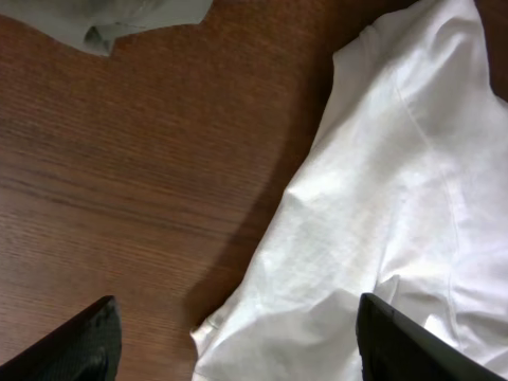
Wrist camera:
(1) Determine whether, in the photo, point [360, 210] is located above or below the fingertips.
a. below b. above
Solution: b
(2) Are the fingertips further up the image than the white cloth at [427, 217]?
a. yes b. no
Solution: b
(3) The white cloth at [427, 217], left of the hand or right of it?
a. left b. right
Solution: b
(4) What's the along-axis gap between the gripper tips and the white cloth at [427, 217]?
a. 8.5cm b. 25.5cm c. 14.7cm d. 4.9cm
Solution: a
